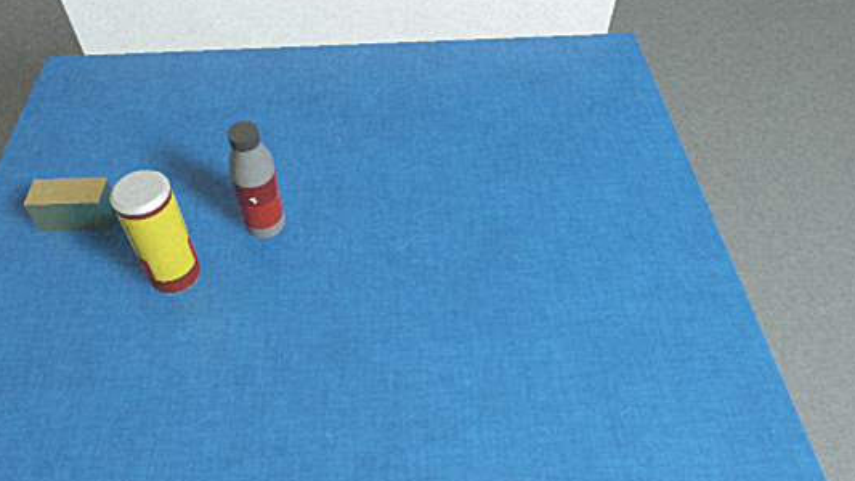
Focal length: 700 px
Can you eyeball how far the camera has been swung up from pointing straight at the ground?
around 38 deg

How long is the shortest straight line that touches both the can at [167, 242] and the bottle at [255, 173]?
around 61 mm

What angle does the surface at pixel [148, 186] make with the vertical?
around 90 deg

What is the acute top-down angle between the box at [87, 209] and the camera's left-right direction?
around 3 deg

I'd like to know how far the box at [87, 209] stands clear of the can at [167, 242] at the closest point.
around 77 mm

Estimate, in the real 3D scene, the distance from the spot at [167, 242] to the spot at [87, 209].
around 148 mm

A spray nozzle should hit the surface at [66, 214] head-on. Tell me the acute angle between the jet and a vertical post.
around 90 deg

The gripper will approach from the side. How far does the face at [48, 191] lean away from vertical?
around 90 deg

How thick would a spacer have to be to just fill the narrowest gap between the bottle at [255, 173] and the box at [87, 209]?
around 146 mm

